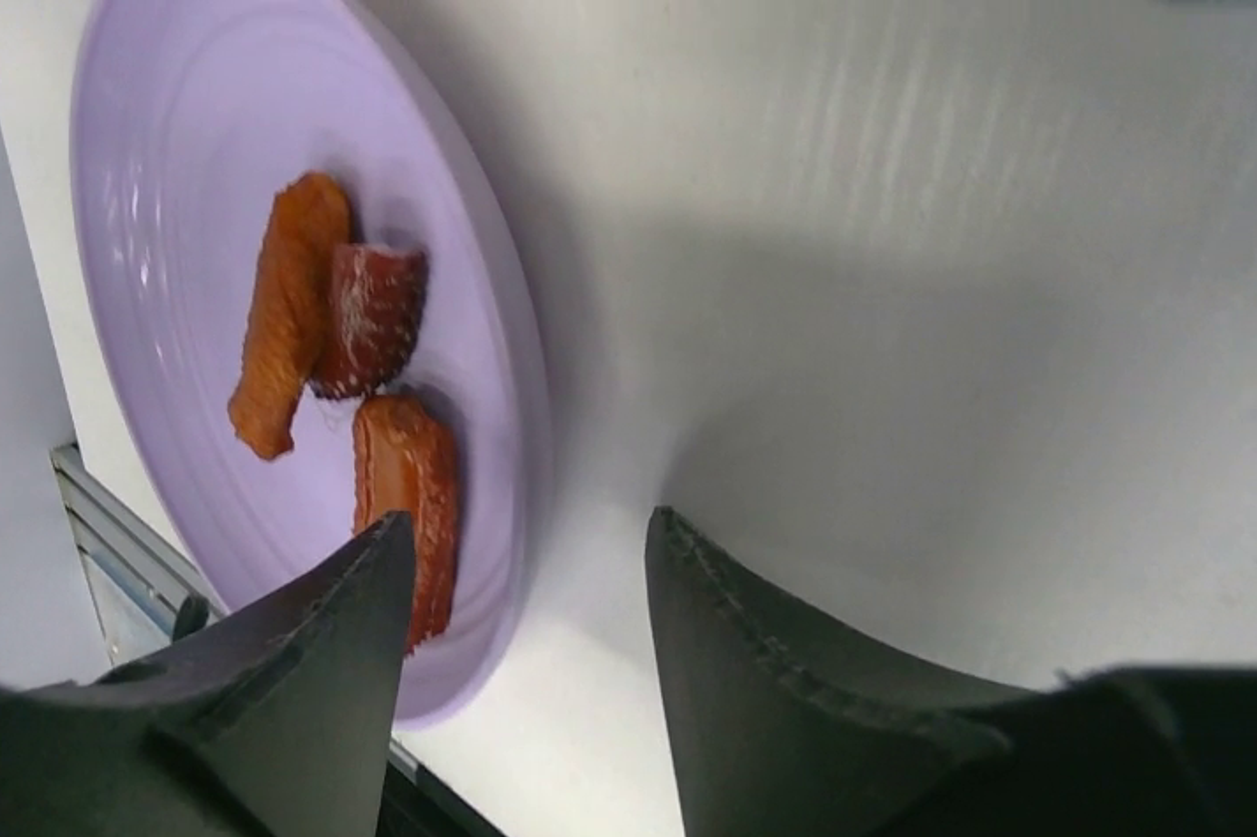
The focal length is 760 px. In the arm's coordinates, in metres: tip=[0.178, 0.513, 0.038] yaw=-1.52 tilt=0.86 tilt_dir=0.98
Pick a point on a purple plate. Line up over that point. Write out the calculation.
Purple plate: pixel (238, 92)
Going straight down, the gripper lands at: (593, 488)
Gap right in the picture ~ -0.117 m
Gap up in the picture ~ 0.079 m
Picture right, in the arm's axes = (cos(yaw), sin(yaw)) = (cos(-1.52), sin(-1.52)) = (0.051, -0.999)
Picture up, in the arm's axes = (-sin(yaw), cos(yaw)) = (0.999, 0.051)
Move = gap right * picture right + gap up * picture up = -0.117 * (0.051, -0.999) + 0.079 * (0.999, 0.051) = (0.073, 0.121) m
Goal = tip + move = (0.178, 0.513) + (0.073, 0.121) = (0.251, 0.634) m
Distance to move = sqrt(0.073**2 + 0.121**2) = 0.141 m
Lined up to begin with (within 0.02 m)? 0.141 >= 0.02, so no
